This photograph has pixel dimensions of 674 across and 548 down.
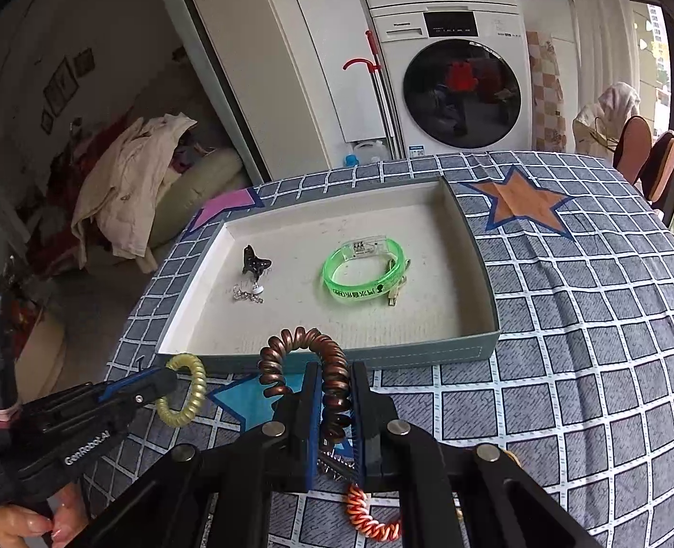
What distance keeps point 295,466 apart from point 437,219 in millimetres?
298

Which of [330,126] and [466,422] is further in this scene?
[330,126]

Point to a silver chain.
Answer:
(247,294)

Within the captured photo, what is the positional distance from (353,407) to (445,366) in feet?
0.439

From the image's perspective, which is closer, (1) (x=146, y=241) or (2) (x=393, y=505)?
(2) (x=393, y=505)

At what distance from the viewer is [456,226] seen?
0.901 feet

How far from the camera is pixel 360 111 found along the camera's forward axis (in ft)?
3.851

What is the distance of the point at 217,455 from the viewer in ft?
0.200

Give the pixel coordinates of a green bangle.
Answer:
(364, 269)

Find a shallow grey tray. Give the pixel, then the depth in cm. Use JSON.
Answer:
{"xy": [444, 282], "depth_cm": 24.7}

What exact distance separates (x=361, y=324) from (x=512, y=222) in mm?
201

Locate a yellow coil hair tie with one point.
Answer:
(182, 394)

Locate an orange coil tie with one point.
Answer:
[367,520]

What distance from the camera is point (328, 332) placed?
0.793 feet

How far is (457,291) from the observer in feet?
0.773

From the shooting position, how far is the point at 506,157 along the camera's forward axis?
371 millimetres

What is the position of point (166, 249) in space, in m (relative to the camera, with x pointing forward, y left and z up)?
(1.011, 0.663, 0.106)

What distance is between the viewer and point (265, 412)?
0.674 feet

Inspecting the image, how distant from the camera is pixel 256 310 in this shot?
282 millimetres

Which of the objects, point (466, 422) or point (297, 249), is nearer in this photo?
point (466, 422)

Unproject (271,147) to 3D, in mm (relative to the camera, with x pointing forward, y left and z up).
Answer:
(1054, 250, 496)

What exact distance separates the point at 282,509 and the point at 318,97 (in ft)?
3.937

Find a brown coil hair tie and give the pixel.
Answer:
(335, 376)
